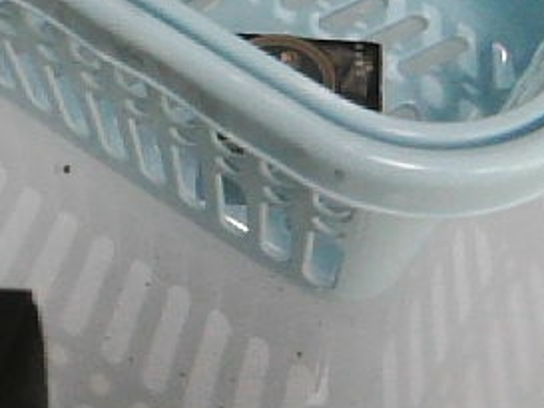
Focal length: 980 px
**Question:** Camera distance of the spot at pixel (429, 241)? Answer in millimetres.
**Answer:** 419

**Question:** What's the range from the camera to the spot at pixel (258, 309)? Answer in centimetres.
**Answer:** 40.1

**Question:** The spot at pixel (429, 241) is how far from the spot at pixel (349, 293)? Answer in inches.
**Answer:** 2.1

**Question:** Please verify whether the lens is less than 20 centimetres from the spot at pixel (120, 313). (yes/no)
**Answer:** No.

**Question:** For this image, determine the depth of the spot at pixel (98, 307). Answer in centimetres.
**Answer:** 39.7

